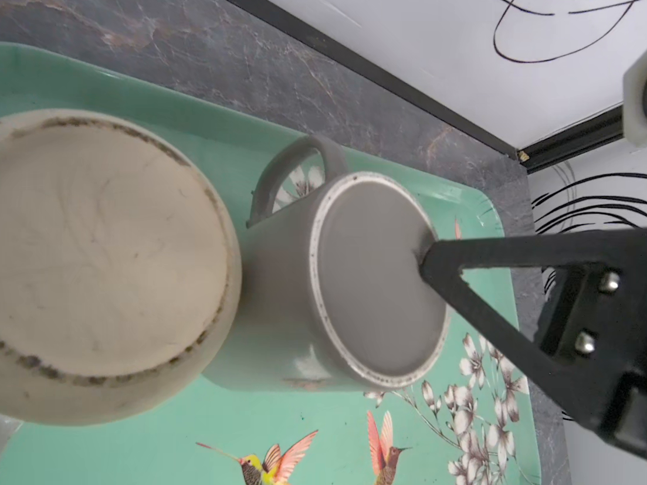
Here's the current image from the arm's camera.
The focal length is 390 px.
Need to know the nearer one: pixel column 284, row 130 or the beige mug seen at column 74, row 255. beige mug seen at column 74, row 255
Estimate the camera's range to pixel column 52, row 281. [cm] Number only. 9.9
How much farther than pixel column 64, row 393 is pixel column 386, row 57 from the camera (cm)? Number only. 30.7
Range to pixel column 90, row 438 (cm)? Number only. 17.0
